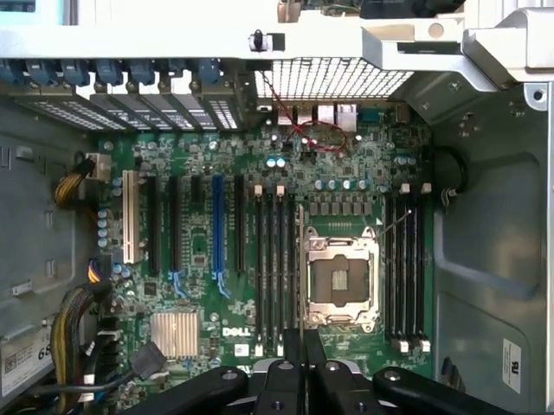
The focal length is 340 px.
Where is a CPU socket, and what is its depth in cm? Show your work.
Position in the image: (343, 264)
Edge pixels: (341, 237), (341, 323)
Span in the image = 323 − 237 = 86 px
Actual span ≈ 8.4 cm
Depth = focal length × actual span ÷ span in the image = 340 × 8.4 ÷ 86 = 33.2 cm
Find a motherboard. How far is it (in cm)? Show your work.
Position in the image: (239, 238)
Edge pixels: (110, 270), (431, 237)
Span in the image = √((431 − 110)² + (270 − 237)²) = 323 px
Actual span ≈ 31.0 cm
Depth = focal length × actual span ÷ span in the image = 340 × 31.0 ÷ 323 = 32.6 cm
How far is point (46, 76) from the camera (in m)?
0.206
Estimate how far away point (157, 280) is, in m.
0.330
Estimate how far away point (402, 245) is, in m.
0.332
